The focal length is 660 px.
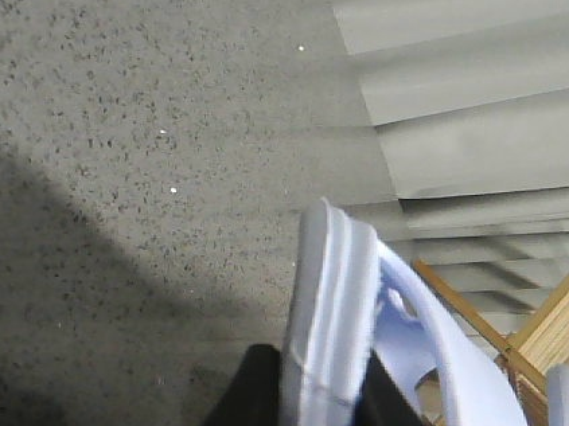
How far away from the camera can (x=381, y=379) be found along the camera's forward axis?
101 millimetres

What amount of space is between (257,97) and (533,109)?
48.7 centimetres

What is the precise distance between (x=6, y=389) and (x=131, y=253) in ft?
0.26

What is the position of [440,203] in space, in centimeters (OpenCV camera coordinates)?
(24.5, -1.5, 102.8)

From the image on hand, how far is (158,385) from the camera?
0.936 ft

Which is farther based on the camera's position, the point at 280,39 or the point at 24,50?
the point at 280,39

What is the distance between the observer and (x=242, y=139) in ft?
1.29

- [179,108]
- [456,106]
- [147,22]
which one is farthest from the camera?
[456,106]

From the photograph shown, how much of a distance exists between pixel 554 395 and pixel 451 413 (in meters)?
0.09

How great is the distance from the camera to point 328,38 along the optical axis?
0.61 meters

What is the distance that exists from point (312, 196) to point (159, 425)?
273 mm

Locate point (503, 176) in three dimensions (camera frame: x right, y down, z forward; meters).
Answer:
(0.304, -0.050, 0.909)

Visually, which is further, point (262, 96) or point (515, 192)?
point (515, 192)

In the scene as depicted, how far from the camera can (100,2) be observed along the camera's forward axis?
10.44 inches

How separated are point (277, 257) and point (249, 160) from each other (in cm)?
7.2

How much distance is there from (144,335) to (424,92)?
1.806ft

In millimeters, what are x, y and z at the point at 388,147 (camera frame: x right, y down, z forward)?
(136, -86, 862)

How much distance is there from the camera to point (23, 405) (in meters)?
0.21

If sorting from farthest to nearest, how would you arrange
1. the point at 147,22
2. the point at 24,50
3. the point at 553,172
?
the point at 553,172 → the point at 147,22 → the point at 24,50

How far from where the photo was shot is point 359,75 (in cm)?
73.3

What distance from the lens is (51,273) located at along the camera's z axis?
22.7cm

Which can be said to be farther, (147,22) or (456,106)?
(456,106)

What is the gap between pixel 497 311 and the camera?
1.31 metres
